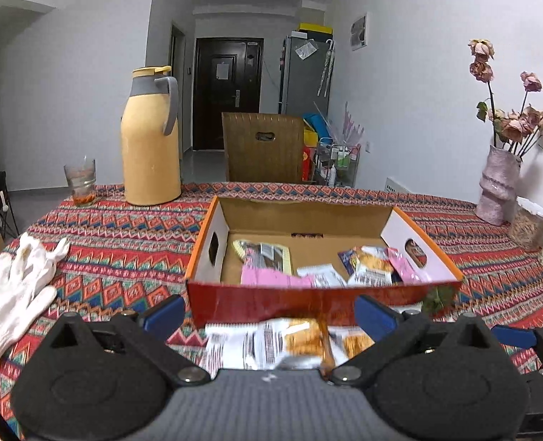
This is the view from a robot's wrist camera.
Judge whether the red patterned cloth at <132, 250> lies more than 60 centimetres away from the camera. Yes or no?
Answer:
no
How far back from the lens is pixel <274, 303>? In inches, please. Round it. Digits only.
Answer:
10
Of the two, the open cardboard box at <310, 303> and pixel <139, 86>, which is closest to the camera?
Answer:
open cardboard box at <310, 303>
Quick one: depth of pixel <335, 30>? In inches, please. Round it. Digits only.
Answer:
96
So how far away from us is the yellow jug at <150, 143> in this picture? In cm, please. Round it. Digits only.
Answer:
50
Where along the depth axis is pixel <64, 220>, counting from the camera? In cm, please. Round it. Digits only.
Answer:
46
